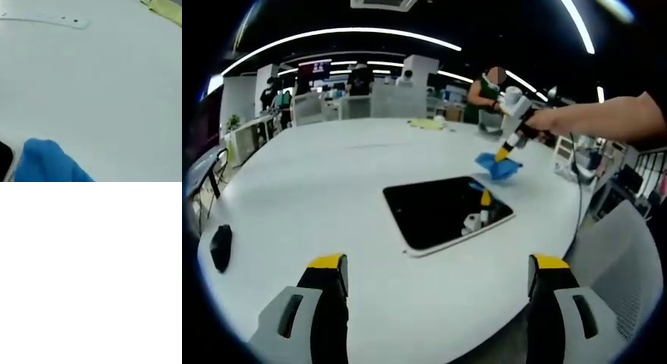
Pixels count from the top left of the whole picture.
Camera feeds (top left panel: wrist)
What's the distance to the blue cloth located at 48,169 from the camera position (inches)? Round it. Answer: It's roughly 4 in from the lens.
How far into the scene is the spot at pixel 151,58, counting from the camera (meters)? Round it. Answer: About 0.29 m.
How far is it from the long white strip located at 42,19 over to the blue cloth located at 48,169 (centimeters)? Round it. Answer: Straight line: 35 cm.
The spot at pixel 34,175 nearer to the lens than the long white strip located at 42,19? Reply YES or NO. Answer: YES.
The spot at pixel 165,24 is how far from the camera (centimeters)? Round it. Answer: 41 cm from the camera.
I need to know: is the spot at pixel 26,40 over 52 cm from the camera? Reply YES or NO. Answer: NO.
